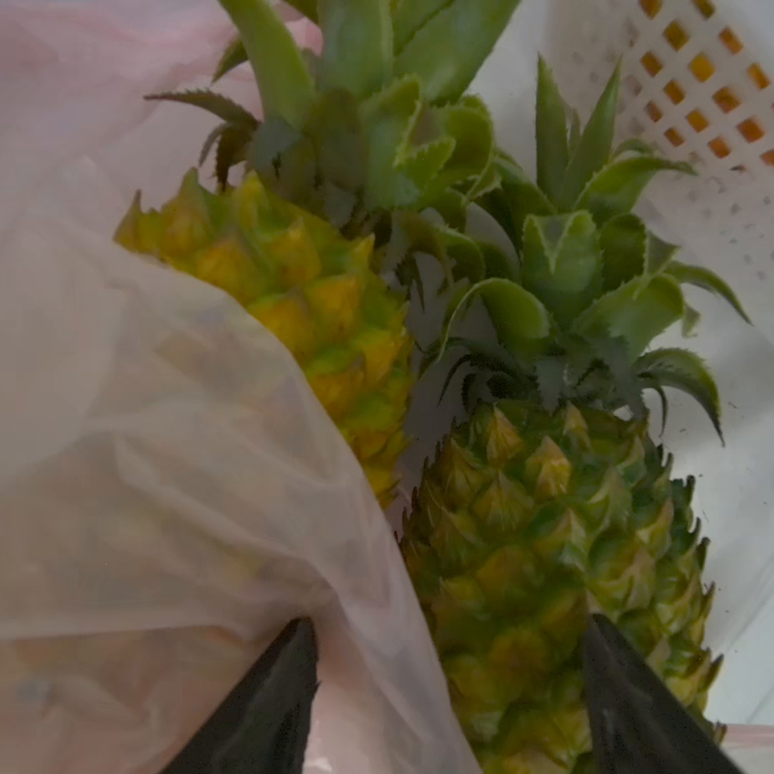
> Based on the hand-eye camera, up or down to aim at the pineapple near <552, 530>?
Up
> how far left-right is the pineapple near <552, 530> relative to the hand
29 millimetres right
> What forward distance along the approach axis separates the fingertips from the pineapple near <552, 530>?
Approximately 12 millimetres
